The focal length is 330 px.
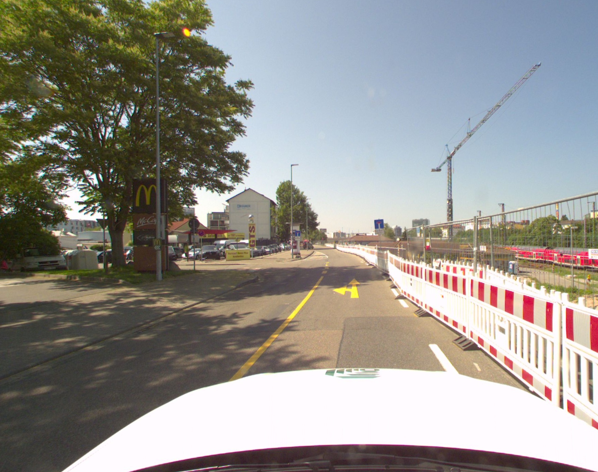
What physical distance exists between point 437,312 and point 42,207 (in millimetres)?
25231

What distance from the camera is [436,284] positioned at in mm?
5949

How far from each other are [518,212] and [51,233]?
24130 millimetres

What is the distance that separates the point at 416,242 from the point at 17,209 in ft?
73.4

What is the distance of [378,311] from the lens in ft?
23.9

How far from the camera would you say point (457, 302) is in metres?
5.00

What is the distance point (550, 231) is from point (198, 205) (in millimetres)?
17378

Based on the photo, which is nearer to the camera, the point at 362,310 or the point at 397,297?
the point at 362,310

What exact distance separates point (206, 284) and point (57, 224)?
1577cm

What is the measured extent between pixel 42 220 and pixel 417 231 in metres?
22.6

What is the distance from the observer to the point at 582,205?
278cm

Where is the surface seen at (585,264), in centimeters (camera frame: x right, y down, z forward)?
(6166, 594, 6310)

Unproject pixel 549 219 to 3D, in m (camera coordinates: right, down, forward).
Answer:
(2.76, -0.18, 3.30)

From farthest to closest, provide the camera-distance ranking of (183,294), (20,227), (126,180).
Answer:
(20,227)
(126,180)
(183,294)

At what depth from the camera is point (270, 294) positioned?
445 inches

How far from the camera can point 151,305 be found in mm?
9520

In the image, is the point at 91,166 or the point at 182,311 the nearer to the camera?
the point at 182,311

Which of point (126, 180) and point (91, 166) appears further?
point (126, 180)

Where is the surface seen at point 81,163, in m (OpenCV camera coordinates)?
(-7.88, -2.64, 13.78)

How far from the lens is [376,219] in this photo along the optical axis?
2081 centimetres

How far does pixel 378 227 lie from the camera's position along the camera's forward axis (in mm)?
20790

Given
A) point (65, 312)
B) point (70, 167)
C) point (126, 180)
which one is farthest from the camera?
point (126, 180)

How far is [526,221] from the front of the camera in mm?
3782
